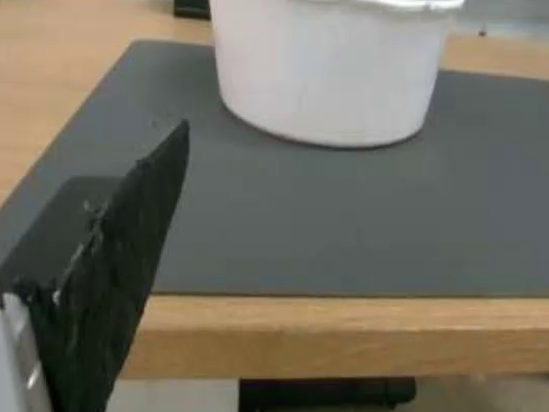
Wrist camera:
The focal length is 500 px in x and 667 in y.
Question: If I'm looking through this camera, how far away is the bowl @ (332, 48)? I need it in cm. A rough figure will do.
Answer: Its depth is about 35 centimetres.

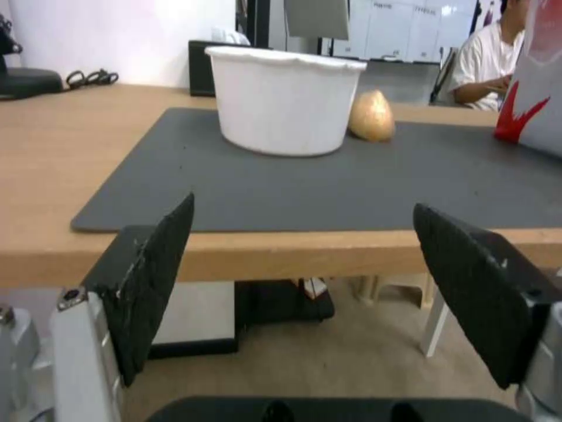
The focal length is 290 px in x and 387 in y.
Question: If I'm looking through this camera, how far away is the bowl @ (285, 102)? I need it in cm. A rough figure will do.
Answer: Its depth is about 34 centimetres.

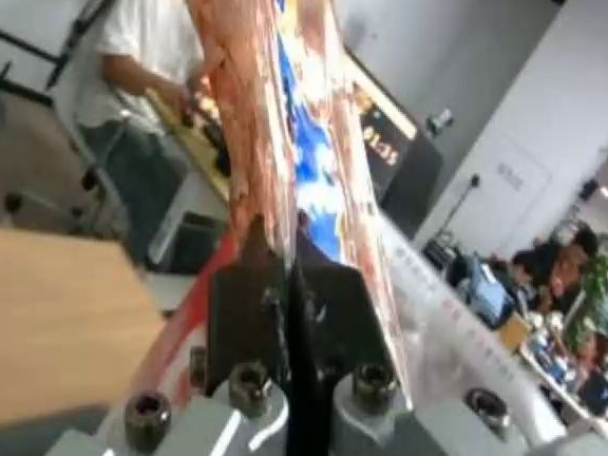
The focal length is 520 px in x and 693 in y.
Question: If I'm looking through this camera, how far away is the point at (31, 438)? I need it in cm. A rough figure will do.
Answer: Its depth is about 48 centimetres.

